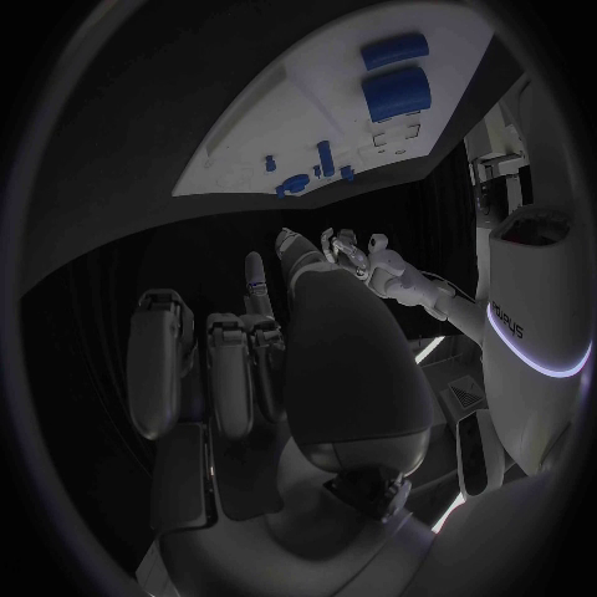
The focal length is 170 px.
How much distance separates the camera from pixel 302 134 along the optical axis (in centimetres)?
16.0

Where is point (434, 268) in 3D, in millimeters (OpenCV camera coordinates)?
(1183, -196, 1115)

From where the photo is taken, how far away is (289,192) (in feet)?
1.426

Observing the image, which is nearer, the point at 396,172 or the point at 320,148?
the point at 320,148

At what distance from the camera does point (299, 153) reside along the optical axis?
0.658 ft

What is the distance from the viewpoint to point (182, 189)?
7.94 inches

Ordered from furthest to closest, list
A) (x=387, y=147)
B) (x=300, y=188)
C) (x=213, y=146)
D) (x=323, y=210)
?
1. (x=323, y=210)
2. (x=300, y=188)
3. (x=387, y=147)
4. (x=213, y=146)

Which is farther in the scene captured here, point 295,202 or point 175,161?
point 295,202

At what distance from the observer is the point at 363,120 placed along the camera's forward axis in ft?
0.524

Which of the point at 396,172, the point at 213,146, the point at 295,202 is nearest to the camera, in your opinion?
the point at 213,146

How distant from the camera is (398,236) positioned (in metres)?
1.091

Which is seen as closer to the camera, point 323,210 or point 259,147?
point 259,147

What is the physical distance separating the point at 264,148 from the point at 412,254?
53.20 inches

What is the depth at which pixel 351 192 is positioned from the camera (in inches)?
25.87

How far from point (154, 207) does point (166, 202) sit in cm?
2.2

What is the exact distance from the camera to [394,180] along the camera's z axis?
0.551 meters

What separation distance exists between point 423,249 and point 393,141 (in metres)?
1.318

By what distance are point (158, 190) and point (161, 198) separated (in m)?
0.026

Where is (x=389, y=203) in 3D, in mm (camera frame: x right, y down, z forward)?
(703, -554, 1047)

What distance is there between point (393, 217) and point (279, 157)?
1196 mm

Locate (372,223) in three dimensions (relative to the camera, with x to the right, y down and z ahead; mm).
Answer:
(548, -417, 1063)

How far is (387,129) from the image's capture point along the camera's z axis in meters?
0.157

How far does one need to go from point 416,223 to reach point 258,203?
129.1 centimetres
